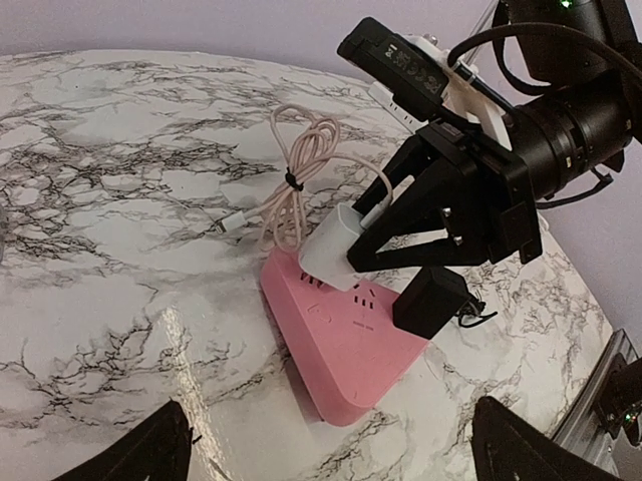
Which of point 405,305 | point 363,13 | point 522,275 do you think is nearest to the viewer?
point 405,305

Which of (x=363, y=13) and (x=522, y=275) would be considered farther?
(x=363, y=13)

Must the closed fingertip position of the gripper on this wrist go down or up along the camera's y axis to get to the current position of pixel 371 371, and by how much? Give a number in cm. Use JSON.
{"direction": "down", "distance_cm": 2.2}

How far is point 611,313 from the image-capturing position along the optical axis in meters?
0.52

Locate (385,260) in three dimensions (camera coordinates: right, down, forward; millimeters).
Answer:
(34, 7, 194)

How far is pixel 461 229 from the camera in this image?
0.567 ft

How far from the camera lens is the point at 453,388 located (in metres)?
0.27

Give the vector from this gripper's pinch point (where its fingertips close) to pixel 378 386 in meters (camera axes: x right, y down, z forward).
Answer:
(0.030, 0.030, 0.096)

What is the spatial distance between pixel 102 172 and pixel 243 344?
0.20 m

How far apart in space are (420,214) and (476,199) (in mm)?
30

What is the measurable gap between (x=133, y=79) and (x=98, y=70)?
62 mm

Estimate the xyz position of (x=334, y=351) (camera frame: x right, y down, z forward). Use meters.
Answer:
(0.004, 0.062, 0.197)

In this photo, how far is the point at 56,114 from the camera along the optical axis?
10.85 inches

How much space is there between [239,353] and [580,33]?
275mm

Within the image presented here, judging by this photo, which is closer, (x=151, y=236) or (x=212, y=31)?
(x=151, y=236)

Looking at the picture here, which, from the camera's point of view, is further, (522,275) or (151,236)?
(522,275)

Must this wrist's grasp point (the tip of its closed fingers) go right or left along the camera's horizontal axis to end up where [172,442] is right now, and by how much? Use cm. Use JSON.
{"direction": "left", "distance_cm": 4.6}

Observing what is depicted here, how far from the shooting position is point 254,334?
0.757ft

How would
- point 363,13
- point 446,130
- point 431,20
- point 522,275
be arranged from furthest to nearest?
1. point 431,20
2. point 363,13
3. point 522,275
4. point 446,130

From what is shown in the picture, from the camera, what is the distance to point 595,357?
15.72 inches

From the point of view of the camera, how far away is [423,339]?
0.24m

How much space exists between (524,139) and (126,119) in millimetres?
376

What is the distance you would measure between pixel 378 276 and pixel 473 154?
0.17m

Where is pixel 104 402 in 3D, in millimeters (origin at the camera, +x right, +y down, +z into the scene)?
(-133, 93, 158)

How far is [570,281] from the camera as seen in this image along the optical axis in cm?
50.8

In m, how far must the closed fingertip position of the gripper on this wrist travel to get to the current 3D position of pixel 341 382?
0.09

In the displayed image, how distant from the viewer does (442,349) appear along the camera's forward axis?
0.954 feet
